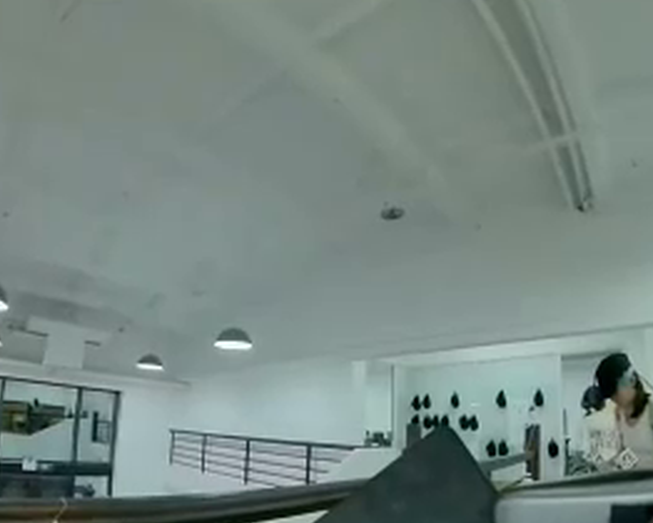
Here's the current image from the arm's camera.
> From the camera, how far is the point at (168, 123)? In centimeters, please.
I'd estimate 292.2 cm.
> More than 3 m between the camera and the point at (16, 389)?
Yes
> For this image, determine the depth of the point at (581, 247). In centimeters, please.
It's 368.4 cm away.
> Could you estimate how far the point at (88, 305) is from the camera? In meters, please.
That's 5.407 m.
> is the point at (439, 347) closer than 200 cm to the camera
No
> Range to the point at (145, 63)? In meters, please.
About 2.434 m from the camera.
